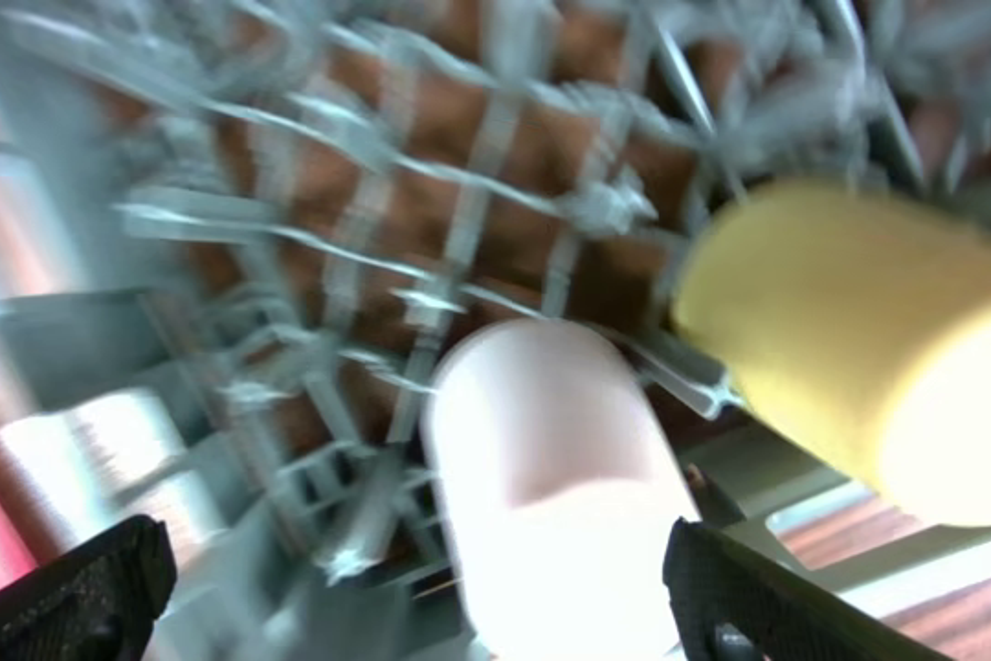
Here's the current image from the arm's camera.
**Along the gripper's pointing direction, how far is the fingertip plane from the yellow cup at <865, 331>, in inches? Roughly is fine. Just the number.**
2

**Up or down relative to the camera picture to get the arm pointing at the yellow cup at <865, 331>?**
up

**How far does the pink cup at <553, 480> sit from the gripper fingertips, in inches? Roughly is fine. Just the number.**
2

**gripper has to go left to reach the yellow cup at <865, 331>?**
no

